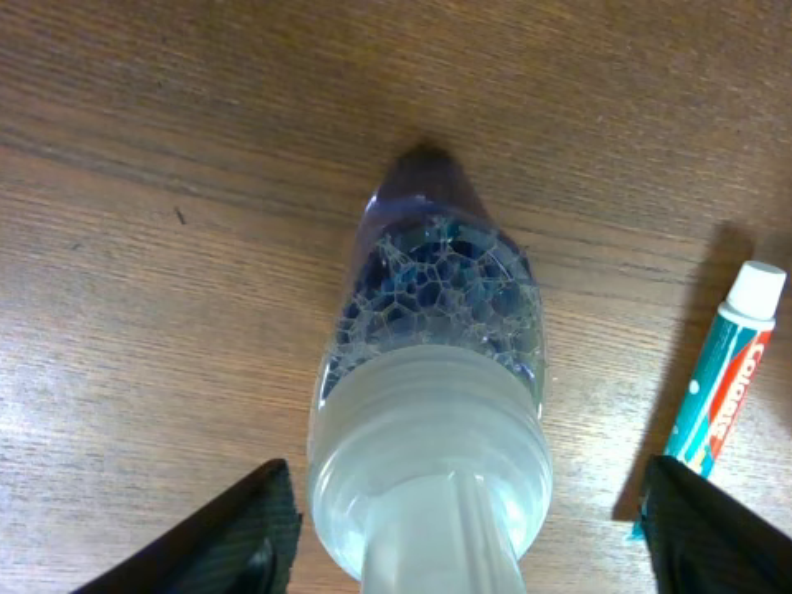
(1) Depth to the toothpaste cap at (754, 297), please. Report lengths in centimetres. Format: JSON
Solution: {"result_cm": 20.9}
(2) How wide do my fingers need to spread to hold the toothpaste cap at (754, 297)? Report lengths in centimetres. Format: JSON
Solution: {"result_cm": 1.8}
